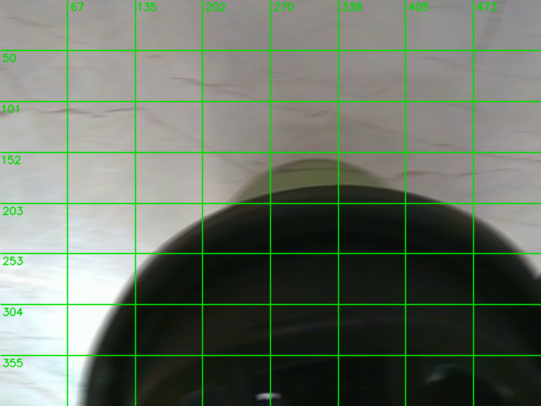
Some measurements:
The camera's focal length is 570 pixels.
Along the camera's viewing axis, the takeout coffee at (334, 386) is 76 millimetres out.
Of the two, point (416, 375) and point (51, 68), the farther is point (51, 68).
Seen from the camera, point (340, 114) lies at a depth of 191 millimetres.
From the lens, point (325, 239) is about 86 millimetres away.
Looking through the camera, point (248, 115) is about 192 millimetres away.
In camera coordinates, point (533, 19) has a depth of 180 millimetres.
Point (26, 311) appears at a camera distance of 213 millimetres.
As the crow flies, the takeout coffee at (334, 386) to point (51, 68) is 155 millimetres.
